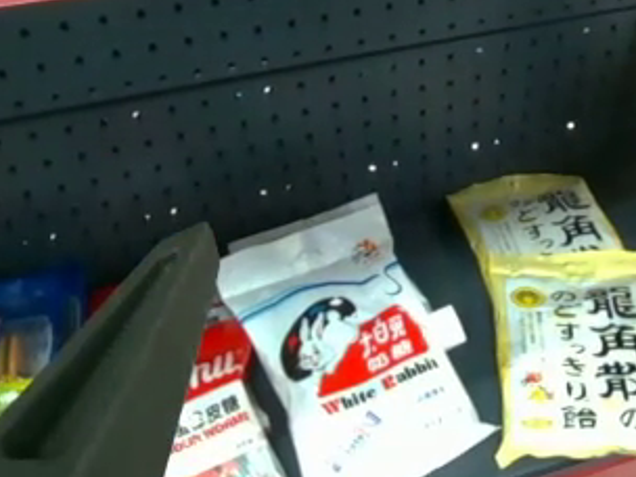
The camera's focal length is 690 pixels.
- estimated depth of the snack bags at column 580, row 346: 49 centimetres
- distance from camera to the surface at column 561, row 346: 49 centimetres
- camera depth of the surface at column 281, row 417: 50 centimetres
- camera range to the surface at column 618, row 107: 62 centimetres
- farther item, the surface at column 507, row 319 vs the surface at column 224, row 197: the surface at column 224, row 197
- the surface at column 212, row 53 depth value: 53 centimetres
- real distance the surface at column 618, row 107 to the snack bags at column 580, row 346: 26 centimetres
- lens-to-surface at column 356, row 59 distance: 55 centimetres
